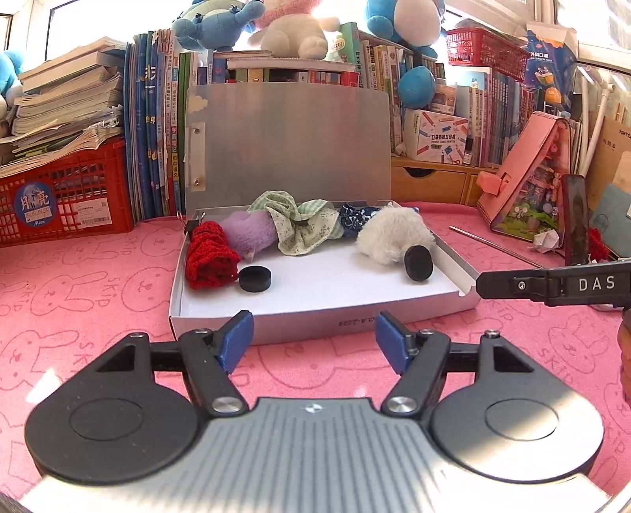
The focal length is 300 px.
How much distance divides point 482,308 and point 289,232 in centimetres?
23.9

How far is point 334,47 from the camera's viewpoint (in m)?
0.447

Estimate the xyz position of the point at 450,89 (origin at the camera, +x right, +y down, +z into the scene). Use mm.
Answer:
(257, -301, 461)

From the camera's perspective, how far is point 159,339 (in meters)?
0.216

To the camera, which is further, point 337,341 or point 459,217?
point 459,217

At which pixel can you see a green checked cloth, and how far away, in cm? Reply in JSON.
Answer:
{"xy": [306, 223], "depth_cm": 37.3}

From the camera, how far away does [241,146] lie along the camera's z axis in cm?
39.5

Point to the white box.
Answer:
(221,312)

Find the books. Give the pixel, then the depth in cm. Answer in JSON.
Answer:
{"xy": [158, 130], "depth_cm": 35.4}

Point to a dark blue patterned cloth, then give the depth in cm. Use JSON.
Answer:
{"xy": [355, 219], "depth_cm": 38.5}

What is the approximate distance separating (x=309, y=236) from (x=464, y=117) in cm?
41.7

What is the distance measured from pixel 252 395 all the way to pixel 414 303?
0.152 m

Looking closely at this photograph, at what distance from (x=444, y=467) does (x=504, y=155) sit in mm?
747

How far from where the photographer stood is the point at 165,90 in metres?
0.335

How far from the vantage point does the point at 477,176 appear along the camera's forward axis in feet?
1.735

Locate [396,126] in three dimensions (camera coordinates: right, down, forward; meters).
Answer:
(0.156, -0.233, 0.519)

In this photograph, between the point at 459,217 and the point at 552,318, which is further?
the point at 459,217

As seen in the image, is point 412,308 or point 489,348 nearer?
point 489,348

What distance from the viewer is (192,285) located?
10.32 inches

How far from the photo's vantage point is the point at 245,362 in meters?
0.208

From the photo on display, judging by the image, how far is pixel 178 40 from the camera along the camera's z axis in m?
0.349
